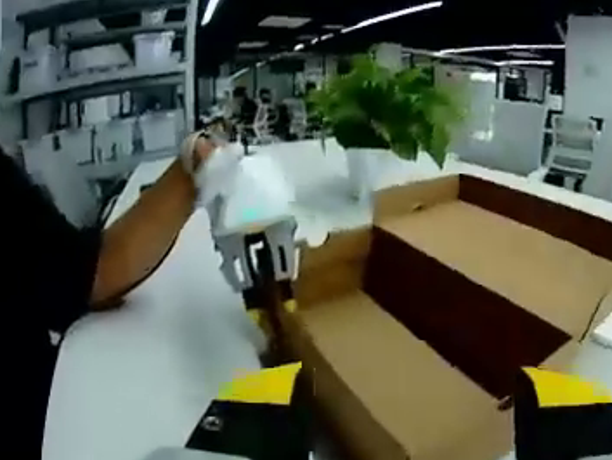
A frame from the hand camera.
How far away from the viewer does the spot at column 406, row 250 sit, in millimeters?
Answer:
~394 mm
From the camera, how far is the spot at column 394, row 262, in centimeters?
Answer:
~41.6 cm
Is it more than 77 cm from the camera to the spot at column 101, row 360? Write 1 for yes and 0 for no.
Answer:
0
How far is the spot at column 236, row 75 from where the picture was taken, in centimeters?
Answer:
~506.6 cm
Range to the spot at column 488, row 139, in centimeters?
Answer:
~168.0 cm
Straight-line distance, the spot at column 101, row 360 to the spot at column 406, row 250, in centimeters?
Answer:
~38.7 cm
